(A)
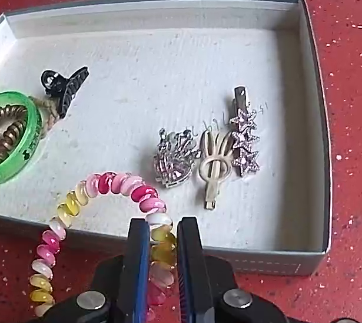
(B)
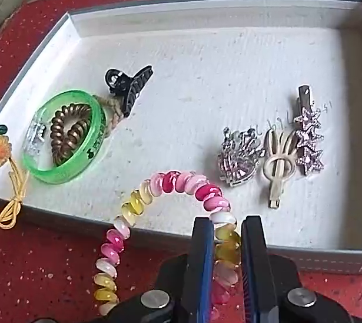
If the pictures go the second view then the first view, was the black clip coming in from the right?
yes
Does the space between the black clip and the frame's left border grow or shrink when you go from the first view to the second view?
grow
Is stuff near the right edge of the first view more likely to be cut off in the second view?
yes
